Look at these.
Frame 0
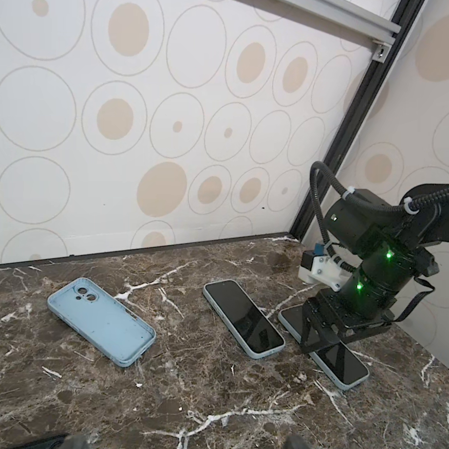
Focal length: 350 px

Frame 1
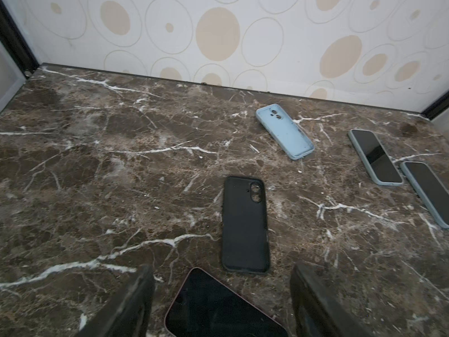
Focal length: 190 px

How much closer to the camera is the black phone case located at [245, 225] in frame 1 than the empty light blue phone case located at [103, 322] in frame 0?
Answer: 0.171 metres
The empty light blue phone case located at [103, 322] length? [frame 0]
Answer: 0.152 metres
